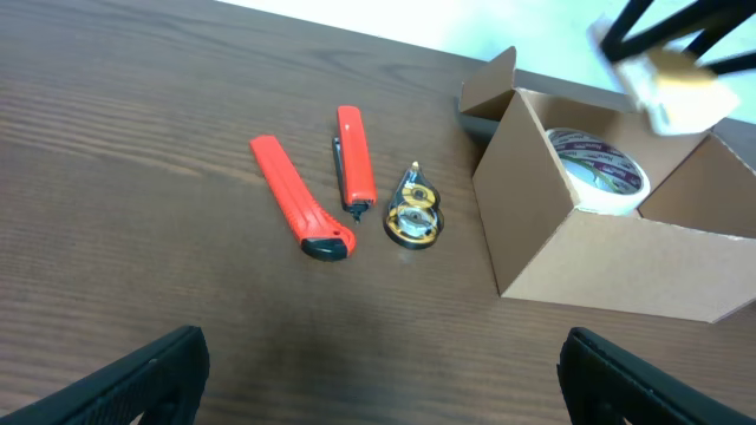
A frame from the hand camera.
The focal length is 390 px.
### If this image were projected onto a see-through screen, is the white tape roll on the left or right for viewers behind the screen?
Left

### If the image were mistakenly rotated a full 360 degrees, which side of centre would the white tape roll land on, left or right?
Right

